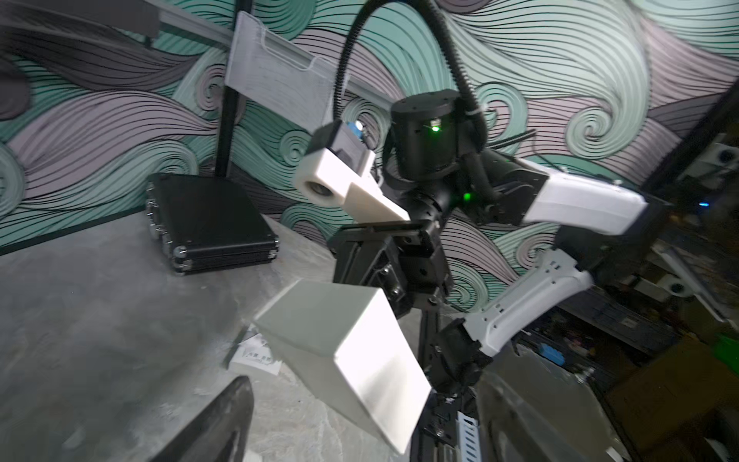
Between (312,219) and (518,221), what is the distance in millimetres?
638

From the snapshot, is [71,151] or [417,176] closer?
[417,176]

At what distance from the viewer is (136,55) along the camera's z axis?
0.50 meters

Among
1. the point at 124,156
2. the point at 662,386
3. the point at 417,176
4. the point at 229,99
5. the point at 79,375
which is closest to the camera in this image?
the point at 417,176

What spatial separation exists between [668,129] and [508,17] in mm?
390

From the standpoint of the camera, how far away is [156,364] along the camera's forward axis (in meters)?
0.37

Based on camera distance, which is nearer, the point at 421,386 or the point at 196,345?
the point at 421,386

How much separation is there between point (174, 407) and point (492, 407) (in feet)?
1.38

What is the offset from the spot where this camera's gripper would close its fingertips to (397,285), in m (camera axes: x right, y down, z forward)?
(0.025, -0.015, 0.104)

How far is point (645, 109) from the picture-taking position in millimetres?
526

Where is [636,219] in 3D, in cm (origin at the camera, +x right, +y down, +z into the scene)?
(34.5, -2.0, 32.8)

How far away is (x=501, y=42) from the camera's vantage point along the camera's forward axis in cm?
54.7

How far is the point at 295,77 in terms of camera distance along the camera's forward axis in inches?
23.68

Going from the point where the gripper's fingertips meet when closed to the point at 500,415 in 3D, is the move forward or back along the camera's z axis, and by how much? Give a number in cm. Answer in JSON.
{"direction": "back", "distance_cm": 1.7}

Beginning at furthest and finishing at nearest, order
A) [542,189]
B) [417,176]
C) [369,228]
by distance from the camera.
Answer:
[542,189]
[417,176]
[369,228]

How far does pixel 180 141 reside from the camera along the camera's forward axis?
664mm

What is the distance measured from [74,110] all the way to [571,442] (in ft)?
3.73

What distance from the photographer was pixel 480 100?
0.59 meters

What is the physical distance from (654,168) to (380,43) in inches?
25.70

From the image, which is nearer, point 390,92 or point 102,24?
point 102,24

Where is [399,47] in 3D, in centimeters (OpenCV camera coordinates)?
(8.1, -40.7, 59.8)

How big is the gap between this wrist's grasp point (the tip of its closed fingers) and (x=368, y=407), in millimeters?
16

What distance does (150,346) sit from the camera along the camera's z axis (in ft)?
1.26

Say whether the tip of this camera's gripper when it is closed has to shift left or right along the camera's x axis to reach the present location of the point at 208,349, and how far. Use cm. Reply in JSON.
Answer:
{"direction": "left", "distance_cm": 25.0}

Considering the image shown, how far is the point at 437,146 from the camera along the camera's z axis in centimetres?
22.4

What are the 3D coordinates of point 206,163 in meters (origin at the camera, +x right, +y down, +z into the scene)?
(-0.471, -0.201, 0.771)

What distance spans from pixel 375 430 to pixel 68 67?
66.3cm
